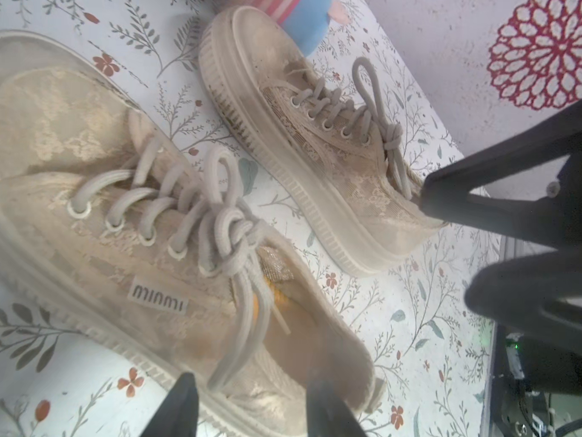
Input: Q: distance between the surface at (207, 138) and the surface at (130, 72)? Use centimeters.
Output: I'd say 6.5 centimeters.
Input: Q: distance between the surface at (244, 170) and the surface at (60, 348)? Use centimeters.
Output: I'd say 15.2 centimeters.
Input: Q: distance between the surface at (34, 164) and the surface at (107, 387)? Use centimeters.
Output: I'd say 11.1 centimeters.
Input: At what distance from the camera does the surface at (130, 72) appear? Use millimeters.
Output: Roughly 188 millimeters.
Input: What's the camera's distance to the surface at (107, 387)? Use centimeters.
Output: 13.0 centimeters, roughly.
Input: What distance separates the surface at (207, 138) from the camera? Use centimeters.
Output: It's 20.9 centimeters away.
